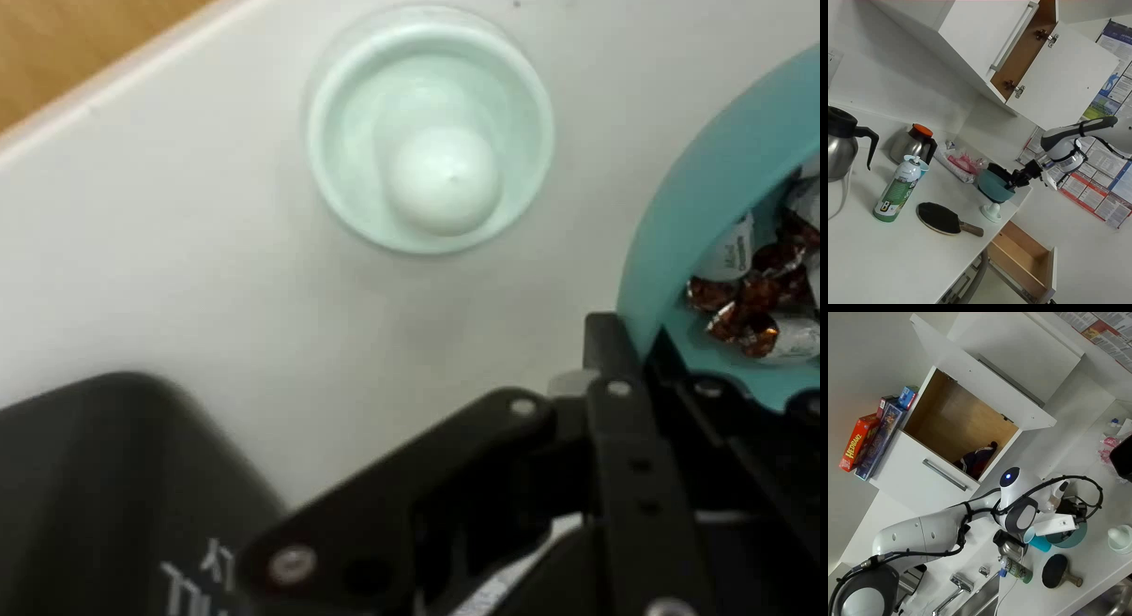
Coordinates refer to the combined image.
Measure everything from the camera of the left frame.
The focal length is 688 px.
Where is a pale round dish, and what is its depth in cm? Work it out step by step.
Location: (429, 71)
Edges: (429, 5), (429, 254)
Span in the image = 254 − 5 = 249 px
Actual span ≈ 10.5 cm
Distance from the camera = focal length × actual span / span in the image = 688 × 10.5 / 249 = 29.0 cm
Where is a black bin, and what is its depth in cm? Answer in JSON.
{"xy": [98, 480], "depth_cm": 27.1}
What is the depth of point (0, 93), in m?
0.401
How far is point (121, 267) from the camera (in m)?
0.300
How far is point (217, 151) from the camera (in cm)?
27.9
